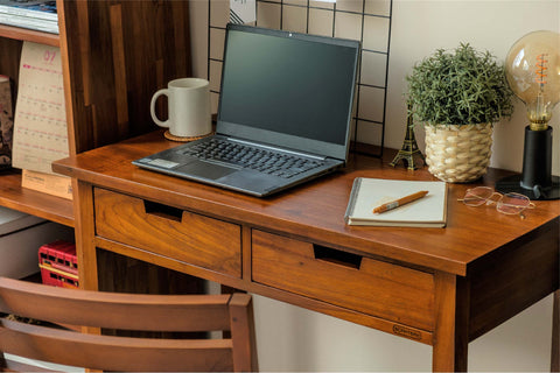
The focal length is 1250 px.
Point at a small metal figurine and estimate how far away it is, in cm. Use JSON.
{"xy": [408, 147], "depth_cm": 212.9}
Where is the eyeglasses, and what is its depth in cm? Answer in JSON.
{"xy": [501, 203], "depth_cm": 195.6}
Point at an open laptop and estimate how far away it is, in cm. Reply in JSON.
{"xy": [273, 113], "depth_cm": 220.6}
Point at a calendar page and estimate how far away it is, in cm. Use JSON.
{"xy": [40, 110], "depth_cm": 239.3}
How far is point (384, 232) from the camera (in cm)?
186.7
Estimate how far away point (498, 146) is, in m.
2.14
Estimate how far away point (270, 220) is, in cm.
193.5
